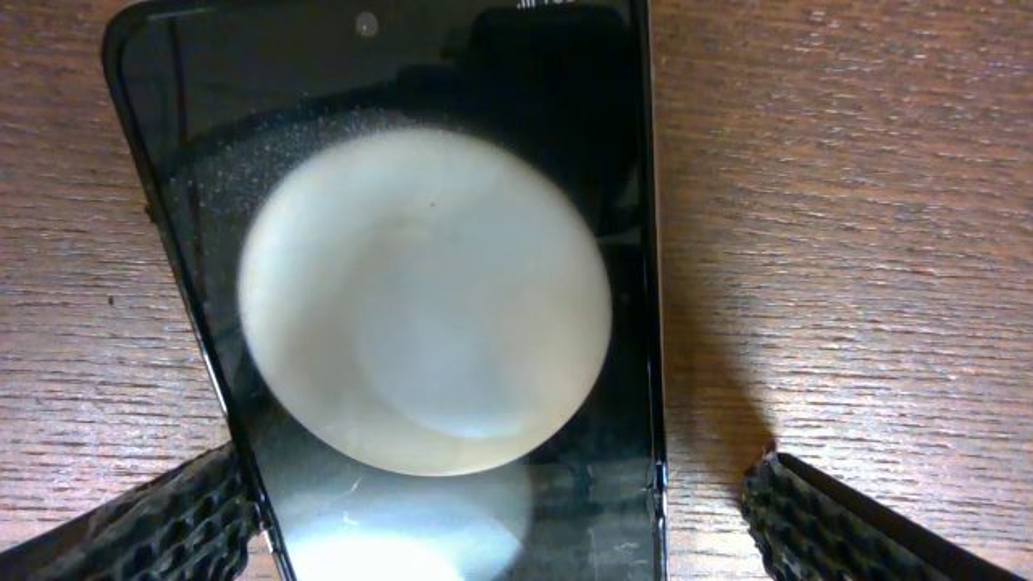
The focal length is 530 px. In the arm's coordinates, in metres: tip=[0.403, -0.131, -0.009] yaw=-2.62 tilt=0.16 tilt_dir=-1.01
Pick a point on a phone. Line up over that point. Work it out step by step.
Phone: pixel (252, 81)
Where the gripper would land: (512, 476)
Offset right in the image ≈ -0.039 m
Offset up in the image ≈ 0.066 m
Image right, in the arm's axes = (cos(yaw), sin(yaw)) = (cos(-2.62), sin(-2.62)) = (-0.867, -0.498)
Image up, in the arm's axes = (-sin(yaw), cos(yaw)) = (0.498, -0.867)
Move = offset right × image right + offset up × image up = -0.039 × (-0.867, -0.498) + 0.066 × (0.498, -0.867) = (0.067, -0.038) m
Goal = tip + move = (0.403, -0.131) + (0.067, -0.038) = (0.470, -0.169) m
Length of the move = √(0.067² + (-0.038)²) = 0.077 m
Lined up already (within 0.02 m)? 0.077 ≥ 0.02, so no
